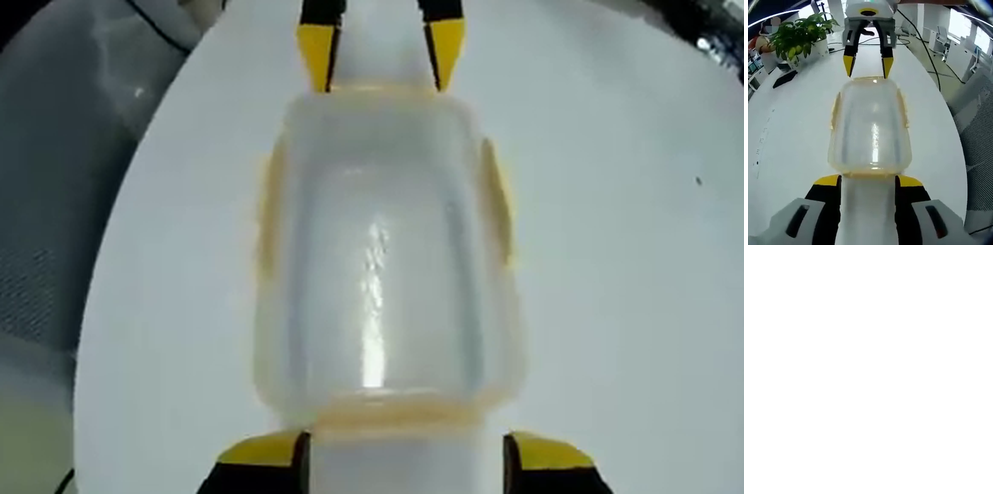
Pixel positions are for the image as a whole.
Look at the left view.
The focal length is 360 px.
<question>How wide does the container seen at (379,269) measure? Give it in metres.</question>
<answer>0.166 m</answer>
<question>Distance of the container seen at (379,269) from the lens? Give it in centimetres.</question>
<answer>22.2 cm</answer>
